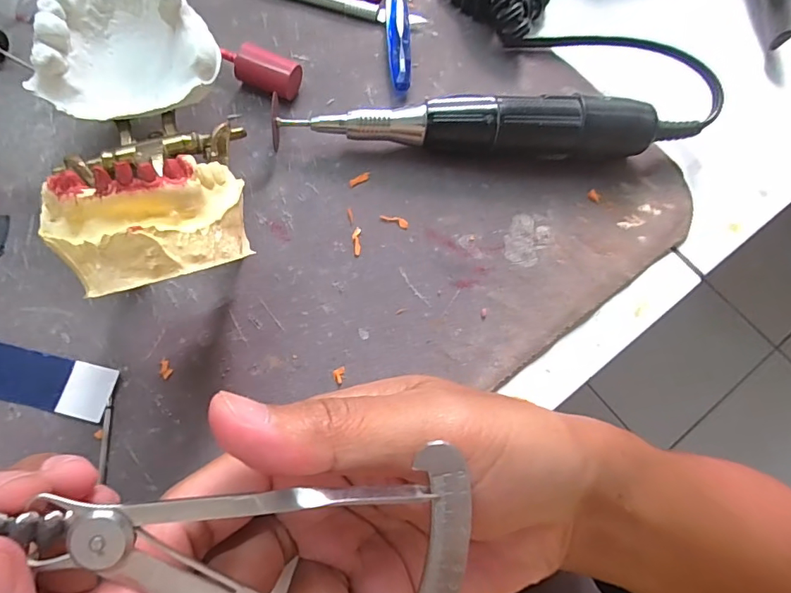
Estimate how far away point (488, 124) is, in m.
0.21
